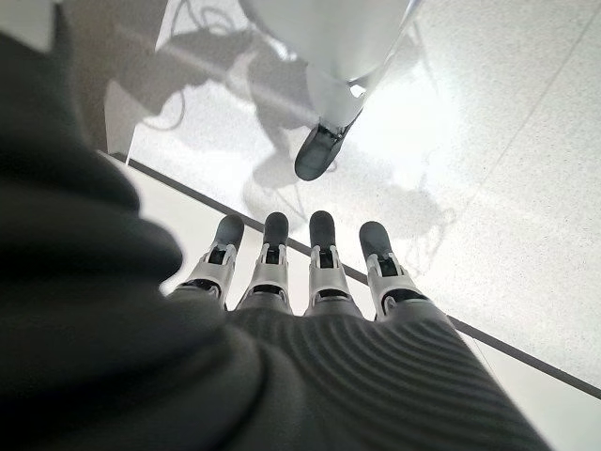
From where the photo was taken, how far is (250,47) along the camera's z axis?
502 mm

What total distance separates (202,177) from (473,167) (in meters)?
0.507

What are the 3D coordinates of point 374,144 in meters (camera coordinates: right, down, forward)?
(0.178, -0.152, 0.511)

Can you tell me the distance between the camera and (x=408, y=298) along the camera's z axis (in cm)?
9.1

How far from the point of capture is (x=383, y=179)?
20.66 inches

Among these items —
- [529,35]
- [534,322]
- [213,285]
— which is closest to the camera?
[213,285]

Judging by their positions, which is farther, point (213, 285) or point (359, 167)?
point (359, 167)

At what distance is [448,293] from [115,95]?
0.774 m

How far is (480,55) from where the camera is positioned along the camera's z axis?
0.446 m

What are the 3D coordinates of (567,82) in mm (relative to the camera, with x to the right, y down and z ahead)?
(462, -231, 431)

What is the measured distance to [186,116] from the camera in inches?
22.01

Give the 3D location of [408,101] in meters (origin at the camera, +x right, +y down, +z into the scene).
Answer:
(0.228, -0.218, 0.483)

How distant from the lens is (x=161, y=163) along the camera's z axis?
590 millimetres

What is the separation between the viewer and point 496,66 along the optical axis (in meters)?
0.446

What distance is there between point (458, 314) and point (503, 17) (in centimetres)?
51.3

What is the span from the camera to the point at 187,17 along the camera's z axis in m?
0.510

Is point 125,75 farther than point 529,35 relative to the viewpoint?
Yes

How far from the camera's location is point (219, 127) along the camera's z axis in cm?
55.1

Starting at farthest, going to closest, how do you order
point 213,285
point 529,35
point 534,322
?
point 534,322 → point 529,35 → point 213,285

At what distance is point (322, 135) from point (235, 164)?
0.594 feet

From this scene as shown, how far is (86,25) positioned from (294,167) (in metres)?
0.494

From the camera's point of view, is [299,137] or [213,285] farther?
[299,137]

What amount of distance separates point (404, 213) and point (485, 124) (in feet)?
0.634
